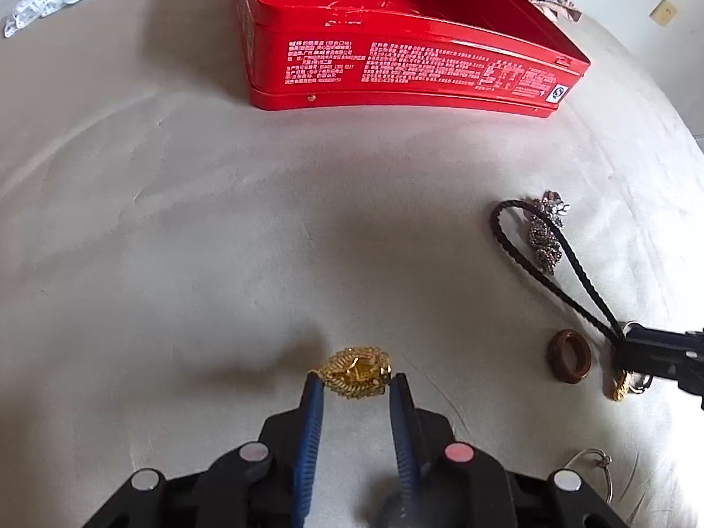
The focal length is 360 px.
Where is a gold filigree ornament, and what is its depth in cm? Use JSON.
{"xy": [358, 372], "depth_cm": 12.8}
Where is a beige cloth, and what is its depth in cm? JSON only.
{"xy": [120, 265], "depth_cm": 13.4}
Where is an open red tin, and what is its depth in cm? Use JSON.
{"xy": [413, 72], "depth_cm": 17.9}
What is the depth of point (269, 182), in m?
0.16
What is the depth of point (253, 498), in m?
0.07
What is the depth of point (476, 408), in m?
0.15
